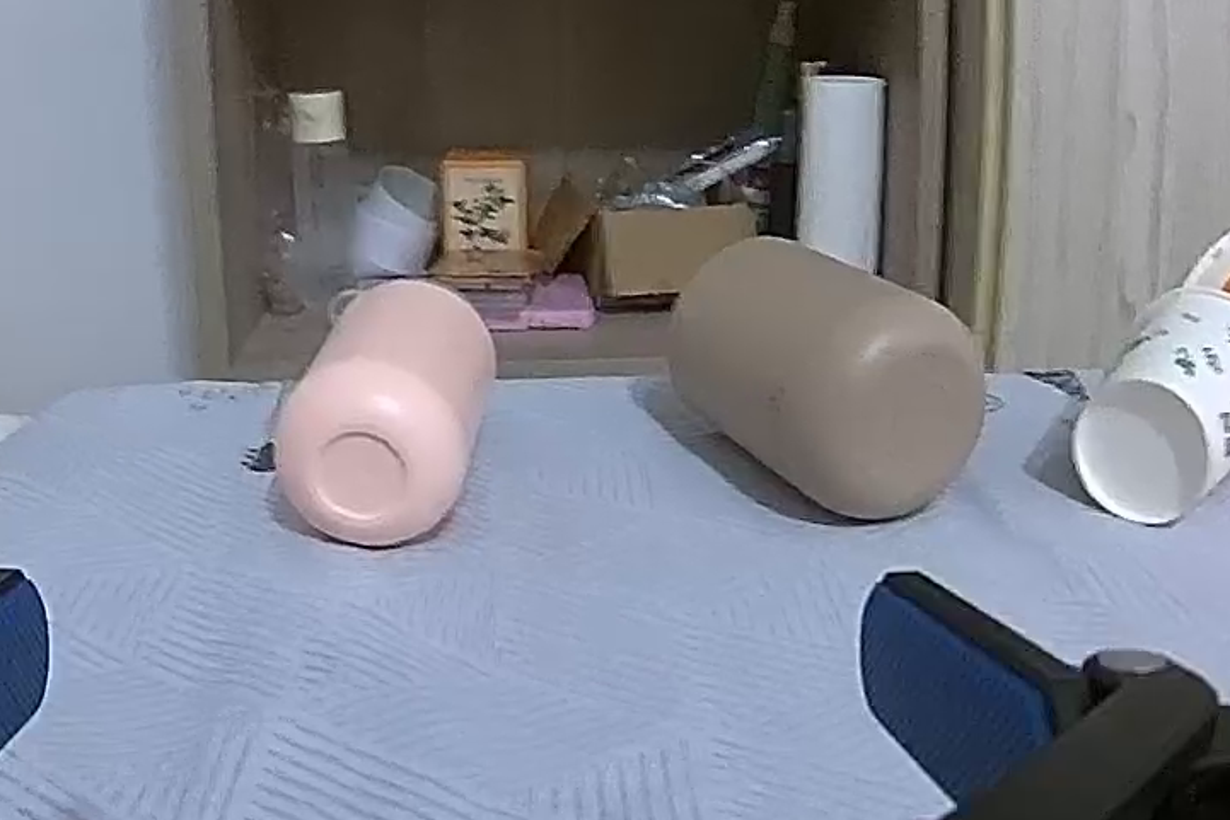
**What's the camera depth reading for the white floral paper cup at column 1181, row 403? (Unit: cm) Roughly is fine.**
approximately 37 centimetres

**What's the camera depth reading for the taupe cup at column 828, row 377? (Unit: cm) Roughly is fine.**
approximately 38 centimetres

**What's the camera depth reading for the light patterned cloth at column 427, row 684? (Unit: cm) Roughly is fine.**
approximately 32 centimetres

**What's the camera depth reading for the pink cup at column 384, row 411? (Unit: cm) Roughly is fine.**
approximately 38 centimetres

